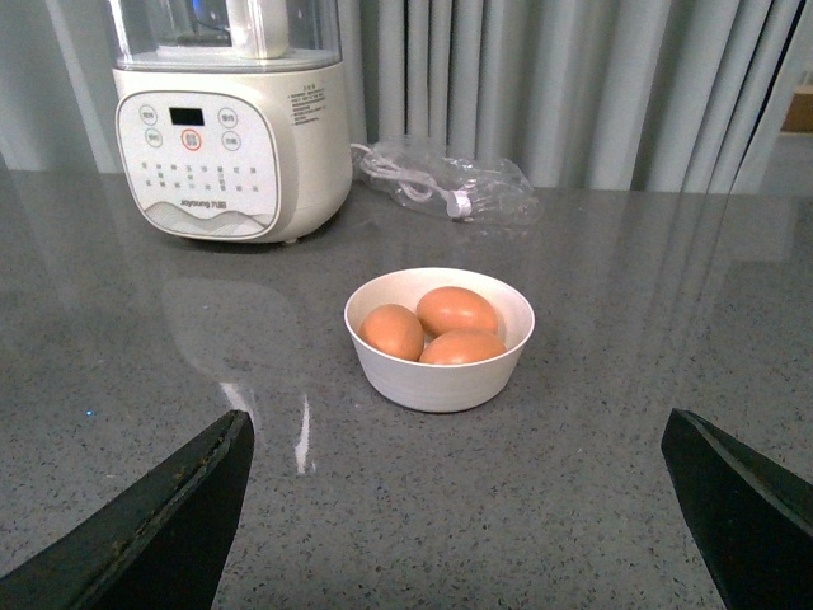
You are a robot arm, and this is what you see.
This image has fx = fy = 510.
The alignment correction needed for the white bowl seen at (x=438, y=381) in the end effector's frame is 1 cm to the right and 11 cm down.
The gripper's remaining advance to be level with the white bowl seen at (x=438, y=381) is 15 cm.
